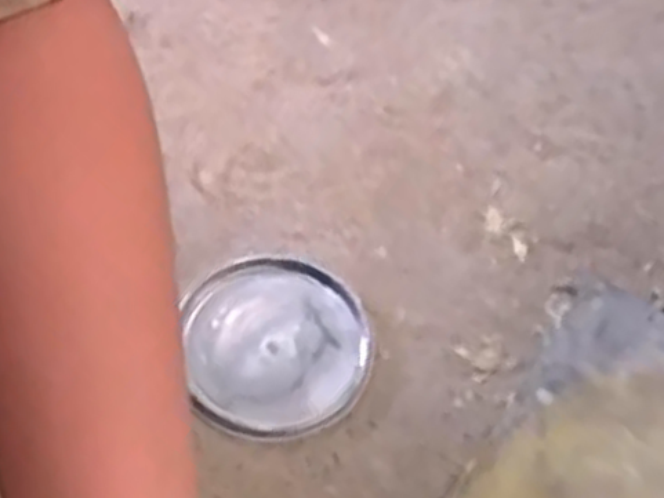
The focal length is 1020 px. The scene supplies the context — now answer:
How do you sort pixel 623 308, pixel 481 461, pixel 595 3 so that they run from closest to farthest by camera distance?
pixel 481 461 < pixel 623 308 < pixel 595 3

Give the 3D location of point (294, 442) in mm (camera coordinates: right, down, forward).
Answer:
(-25, 131, 687)

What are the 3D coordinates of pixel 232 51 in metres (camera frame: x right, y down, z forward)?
(-0.087, -0.171, 0.889)

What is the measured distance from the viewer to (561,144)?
2.867 feet

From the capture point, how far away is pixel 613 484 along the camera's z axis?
2.248 ft

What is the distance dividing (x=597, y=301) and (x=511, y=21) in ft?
1.028

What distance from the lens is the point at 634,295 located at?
0.777 metres

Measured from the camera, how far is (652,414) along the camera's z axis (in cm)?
71.9

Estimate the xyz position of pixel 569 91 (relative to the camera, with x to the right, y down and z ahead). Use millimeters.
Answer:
(200, -133, 910)

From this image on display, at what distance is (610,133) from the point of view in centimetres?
88.4

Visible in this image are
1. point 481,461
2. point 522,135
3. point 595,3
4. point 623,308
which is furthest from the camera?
point 595,3

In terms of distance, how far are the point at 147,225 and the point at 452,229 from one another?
501mm

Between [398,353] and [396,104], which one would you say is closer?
[398,353]

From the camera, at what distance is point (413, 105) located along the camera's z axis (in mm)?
879

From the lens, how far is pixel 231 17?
35.92 inches

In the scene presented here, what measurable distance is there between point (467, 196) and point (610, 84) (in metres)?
0.185

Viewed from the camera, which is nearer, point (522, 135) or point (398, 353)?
point (398, 353)

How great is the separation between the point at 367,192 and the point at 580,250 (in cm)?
16.7

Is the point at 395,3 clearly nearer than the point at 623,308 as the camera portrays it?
No

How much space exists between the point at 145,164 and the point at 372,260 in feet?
1.466

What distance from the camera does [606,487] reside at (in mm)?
683

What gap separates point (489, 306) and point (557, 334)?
52 millimetres

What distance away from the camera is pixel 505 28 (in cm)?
95.7
